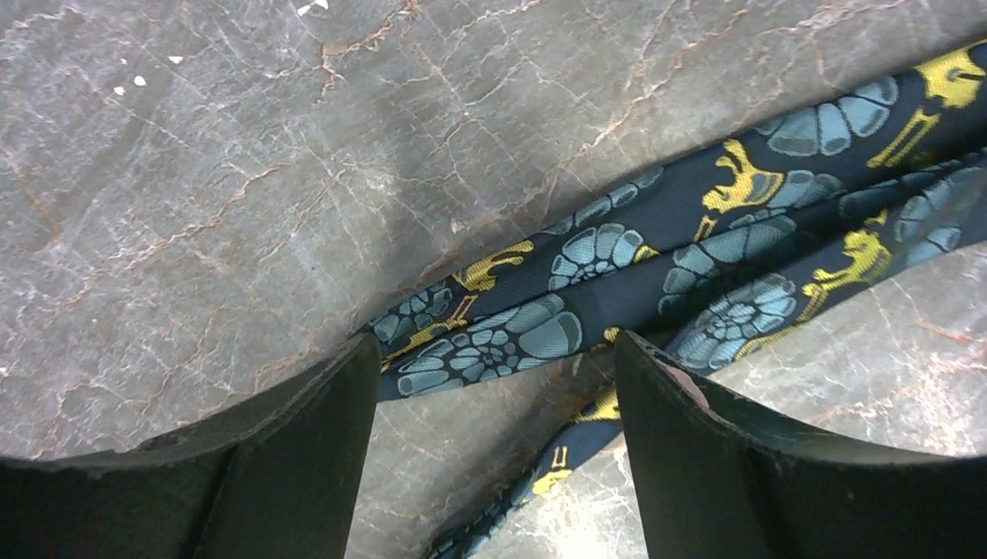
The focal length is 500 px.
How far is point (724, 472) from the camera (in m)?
0.075
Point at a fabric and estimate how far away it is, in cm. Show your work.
Position in the image: (755, 230)
Endpoints: (662, 165), (737, 359)
Span in the image = √((737 − 662)² + (359 − 165)²) = 208 px
Physical span ≈ 6.7 cm
Distance = focal length × physical span / span in the image = 500 × 6.7 / 208 = 16.1 cm
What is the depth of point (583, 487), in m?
0.194
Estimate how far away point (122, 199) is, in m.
0.161
